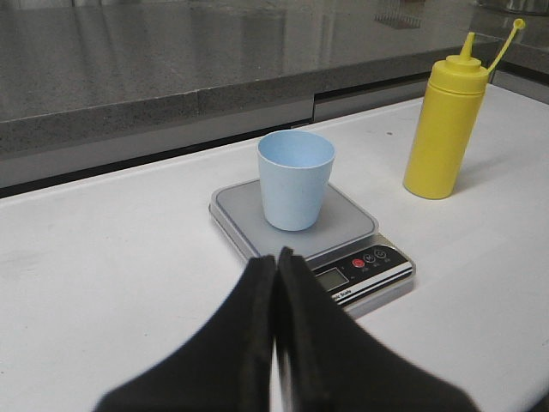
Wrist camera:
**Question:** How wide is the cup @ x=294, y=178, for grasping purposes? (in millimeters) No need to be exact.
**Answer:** 64 mm

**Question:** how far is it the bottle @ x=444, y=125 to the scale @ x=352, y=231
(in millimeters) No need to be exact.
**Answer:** 179 mm

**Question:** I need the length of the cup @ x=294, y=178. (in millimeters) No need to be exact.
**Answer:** 103 mm

